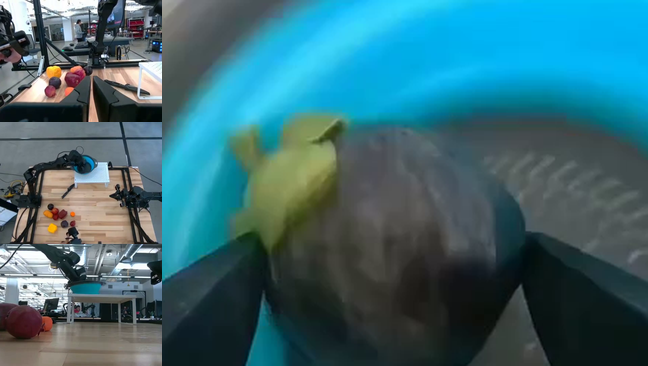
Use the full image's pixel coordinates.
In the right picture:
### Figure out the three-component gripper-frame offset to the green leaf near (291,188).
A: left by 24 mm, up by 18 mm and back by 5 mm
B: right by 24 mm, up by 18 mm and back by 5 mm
A

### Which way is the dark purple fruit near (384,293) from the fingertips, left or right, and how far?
Left by 5 mm.

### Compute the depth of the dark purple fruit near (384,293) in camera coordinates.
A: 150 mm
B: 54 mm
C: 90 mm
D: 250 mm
C

